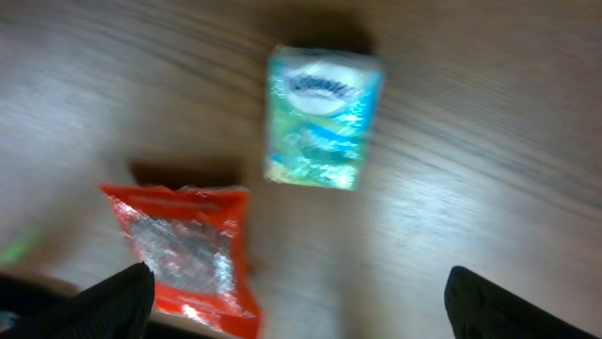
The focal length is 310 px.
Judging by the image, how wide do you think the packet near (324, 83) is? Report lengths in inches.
Around 2.1 in.
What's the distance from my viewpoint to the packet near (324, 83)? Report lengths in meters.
Around 0.146 m.
